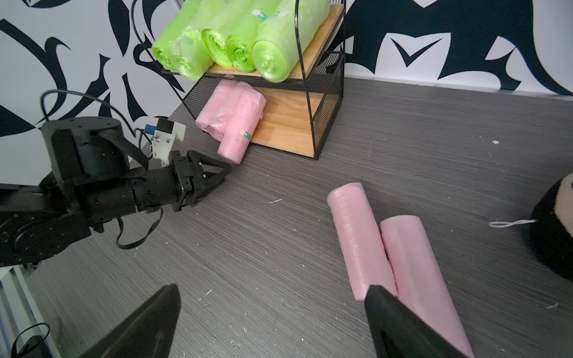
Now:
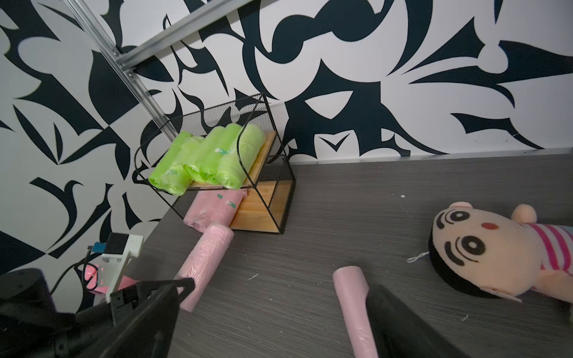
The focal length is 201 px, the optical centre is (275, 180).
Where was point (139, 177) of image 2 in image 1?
[143, 56]
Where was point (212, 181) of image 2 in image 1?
[242, 65]
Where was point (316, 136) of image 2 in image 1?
[387, 37]
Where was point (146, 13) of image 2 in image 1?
out of view
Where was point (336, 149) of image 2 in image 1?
[407, 63]
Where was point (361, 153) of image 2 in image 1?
[442, 75]
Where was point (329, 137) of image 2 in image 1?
[407, 41]
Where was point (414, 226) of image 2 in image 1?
[503, 184]
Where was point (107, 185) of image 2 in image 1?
[102, 58]
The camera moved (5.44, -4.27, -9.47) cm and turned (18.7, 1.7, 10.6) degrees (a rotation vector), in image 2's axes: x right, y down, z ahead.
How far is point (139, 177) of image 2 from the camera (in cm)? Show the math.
Same point in image 1: (143, 56)
Lens distortion: small, but non-square pixels can throw off triangulation
Estimated depth: about 69.1 cm
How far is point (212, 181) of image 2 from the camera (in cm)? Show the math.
Same point in image 1: (242, 65)
Lens distortion: small, but non-square pixels can throw off triangulation
Estimated depth: about 39.9 cm
